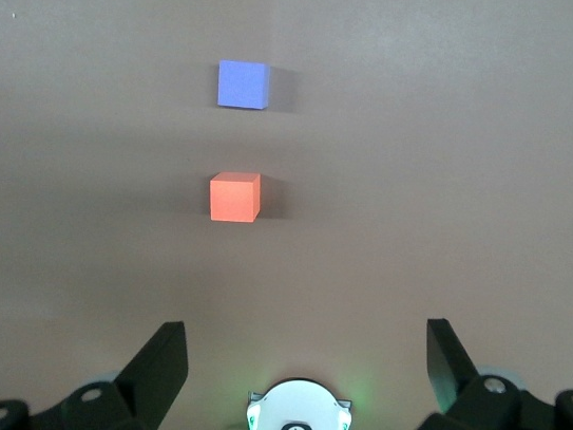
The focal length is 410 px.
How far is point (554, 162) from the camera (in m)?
0.637
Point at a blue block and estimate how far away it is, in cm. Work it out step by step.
Pixel: (243, 80)
Endpoints: (218, 82), (268, 86)
Size in the image = sqrt((268 - 218)^2 + (86 - 82)^2) = 50 px
Physical size ≈ 6.6 cm
Distance = focal length * physical size / size in the image = 410 * 6.6 / 50 = 54.1 cm
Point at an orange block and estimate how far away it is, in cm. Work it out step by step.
Pixel: (233, 191)
Endpoints: (235, 172), (235, 221)
Size in the image = 221 - 172 = 49 px
Physical size ≈ 7.3 cm
Distance = focal length * physical size / size in the image = 410 * 7.3 / 49 = 61.1 cm
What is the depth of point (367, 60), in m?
0.600
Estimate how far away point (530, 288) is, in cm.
69.0
